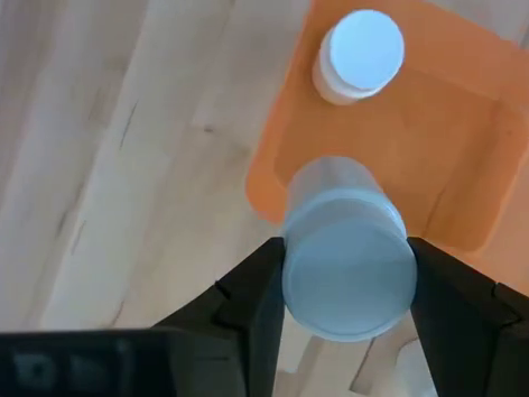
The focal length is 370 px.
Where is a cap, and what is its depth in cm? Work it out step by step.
Pixel: (347, 238)
Edge pixels: (344, 341), (355, 199)
Apparent span = sqrt((355 - 344)**2 + (341 - 199)**2) = 142 px
Real span ~ 3.8 cm
Distance from the camera = focal length * real span / apparent span = 370 * 3.8 / 142 = 9.9 cm
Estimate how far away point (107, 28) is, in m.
0.220
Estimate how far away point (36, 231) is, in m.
0.234
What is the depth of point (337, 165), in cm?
14.9
